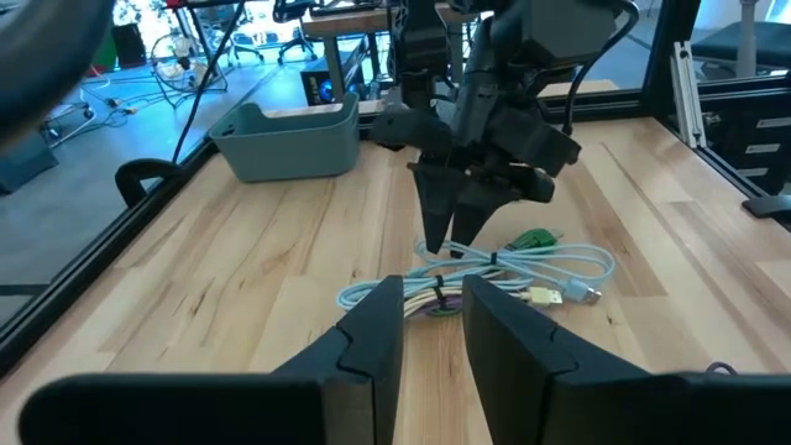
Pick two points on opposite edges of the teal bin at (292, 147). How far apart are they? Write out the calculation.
Real size: about 20.3 cm
Edges: (218, 147), (359, 132)
Size in the image = sqrt((359 - 218)^2 + (147 - 132)^2) = 142 px
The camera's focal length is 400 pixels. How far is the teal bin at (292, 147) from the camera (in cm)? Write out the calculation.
Distance from the camera = focal length * real size / size in the image = 400 * 20.3 / 142 = 57.2 cm
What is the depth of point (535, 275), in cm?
35.5
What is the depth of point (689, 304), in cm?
33.3
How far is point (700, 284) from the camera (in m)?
0.35
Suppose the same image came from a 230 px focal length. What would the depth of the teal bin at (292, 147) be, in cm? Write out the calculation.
Distance from the camera = focal length * real size / size in the image = 230 * 20.3 / 142 = 32.9 cm
